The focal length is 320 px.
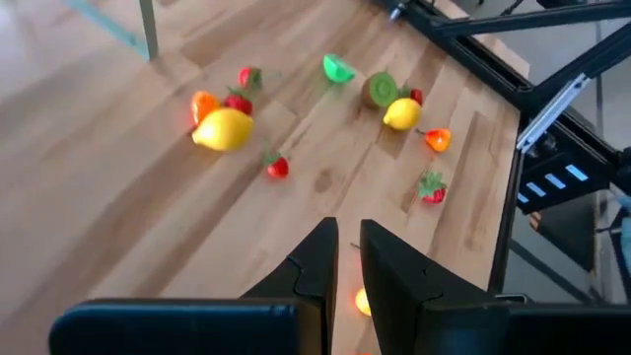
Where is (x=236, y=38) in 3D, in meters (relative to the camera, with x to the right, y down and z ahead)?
(-0.108, -0.187, 0.420)

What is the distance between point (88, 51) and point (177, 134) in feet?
0.43

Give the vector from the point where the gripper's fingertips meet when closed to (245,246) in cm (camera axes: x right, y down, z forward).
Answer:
(-8.1, 4.5, 20.2)

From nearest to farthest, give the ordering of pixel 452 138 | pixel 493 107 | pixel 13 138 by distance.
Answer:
pixel 13 138, pixel 452 138, pixel 493 107

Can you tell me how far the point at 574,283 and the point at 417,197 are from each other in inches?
70.89

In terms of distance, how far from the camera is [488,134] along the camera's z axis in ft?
1.78

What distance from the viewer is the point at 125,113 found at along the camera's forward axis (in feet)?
1.06

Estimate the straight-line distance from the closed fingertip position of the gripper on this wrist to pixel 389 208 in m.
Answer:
0.30

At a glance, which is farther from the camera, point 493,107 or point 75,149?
point 493,107

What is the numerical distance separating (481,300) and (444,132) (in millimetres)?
432

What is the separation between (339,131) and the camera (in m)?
0.42

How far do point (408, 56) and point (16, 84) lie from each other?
52.2 cm

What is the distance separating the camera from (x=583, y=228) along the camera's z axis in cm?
187.4

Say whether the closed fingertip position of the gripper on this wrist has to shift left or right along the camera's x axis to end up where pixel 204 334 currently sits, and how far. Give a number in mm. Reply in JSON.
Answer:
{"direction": "left", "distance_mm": 23}

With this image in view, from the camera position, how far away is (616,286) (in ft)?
5.69

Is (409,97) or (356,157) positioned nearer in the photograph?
(356,157)

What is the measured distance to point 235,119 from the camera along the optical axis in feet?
1.07

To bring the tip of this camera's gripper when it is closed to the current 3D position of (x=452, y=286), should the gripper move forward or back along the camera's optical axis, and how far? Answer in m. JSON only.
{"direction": "back", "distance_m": 0.048}

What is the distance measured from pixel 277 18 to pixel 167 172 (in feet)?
0.95

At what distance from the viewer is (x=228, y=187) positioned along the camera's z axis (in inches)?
12.99

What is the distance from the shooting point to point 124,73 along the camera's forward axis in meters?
0.34

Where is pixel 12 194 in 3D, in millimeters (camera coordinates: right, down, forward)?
(-249, 12, 258)

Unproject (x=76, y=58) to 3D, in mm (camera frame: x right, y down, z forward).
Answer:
(-250, -126, 326)

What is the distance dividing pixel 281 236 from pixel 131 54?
0.858 feet

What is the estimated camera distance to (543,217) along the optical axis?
1.78 meters

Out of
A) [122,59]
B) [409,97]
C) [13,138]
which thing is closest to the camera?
[13,138]
